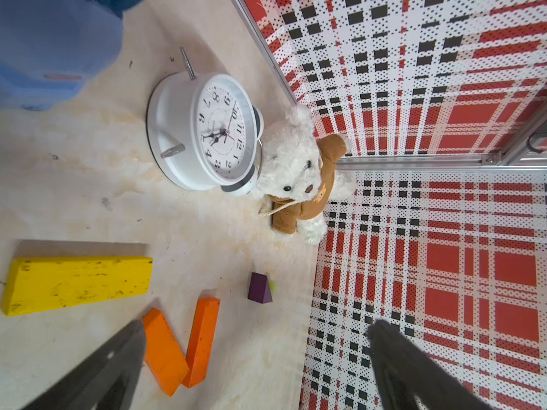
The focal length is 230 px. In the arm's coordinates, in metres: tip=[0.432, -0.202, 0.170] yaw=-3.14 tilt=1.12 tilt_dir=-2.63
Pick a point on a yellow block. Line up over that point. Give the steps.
Yellow block: pixel (49, 284)
Where the gripper would land: (85, 279)
Offset right in the picture ≈ -0.020 m
Offset up in the picture ≈ 0.002 m
Picture right, in the arm's axes = (cos(yaw), sin(yaw)) = (cos(-3.14), sin(-3.14)) = (-1.000, -0.002)
Picture up, in the arm's axes = (-sin(yaw), cos(yaw)) = (0.002, -1.000)
Move = offset right × picture right + offset up × picture up = -0.020 × (-1.000, -0.002) + 0.002 × (0.002, -1.000) = (0.020, -0.002) m
Target = tip + move = (0.432, -0.202) + (0.020, -0.002) = (0.452, -0.204) m
Distance to move = √(0.020² + (-0.002)²) = 0.02010 m
Already lined up (within 0.02 m)? 0.02010 ≥ 0.02, so no
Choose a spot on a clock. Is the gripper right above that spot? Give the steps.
Clock: pixel (195, 121)
Where the gripper would land: (85, 279)
Offset right in the picture ≈ 0.060 m
Offset up in the picture ≈ 0.112 m
Picture right, in the arm's axes = (cos(yaw), sin(yaw)) = (cos(-3.14), sin(-3.14)) = (-1.000, -0.002)
Picture up, in the arm's axes = (-sin(yaw), cos(yaw)) = (0.002, -1.000)
Move = offset right × picture right + offset up × picture up = 0.060 × (-1.000, -0.002) + 0.112 × (0.002, -1.000) = (-0.060, -0.112) m
Target = tip + move = (0.432, -0.202) + (-0.060, -0.112) = (0.372, -0.314) m
Distance to move = √((-0.060)² + (-0.112)²) = 0.127 m
Lined up (within 0.02 m)? 0.127 ≥ 0.02, so no
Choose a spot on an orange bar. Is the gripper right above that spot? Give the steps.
Orange bar: pixel (199, 351)
Where the gripper would land: (85, 279)
Offset right in the picture ≈ 0.122 m
Offset up in the picture ≈ -0.116 m
Picture right, in the arm's axes = (cos(yaw), sin(yaw)) = (cos(-3.14), sin(-3.14)) = (-1.000, -0.002)
Picture up, in the arm's axes = (-sin(yaw), cos(yaw)) = (0.002, -1.000)
Move = offset right × picture right + offset up × picture up = 0.122 × (-1.000, -0.002) + (-0.116) × (0.002, -1.000) = (-0.122, 0.116) m
Target = tip + move = (0.432, -0.202) + (-0.122, 0.116) = (0.310, -0.086) m
Distance to move = √((-0.122)² + 0.116²) = 0.168 m
Lined up (within 0.02 m)? 0.168 ≥ 0.02, so no
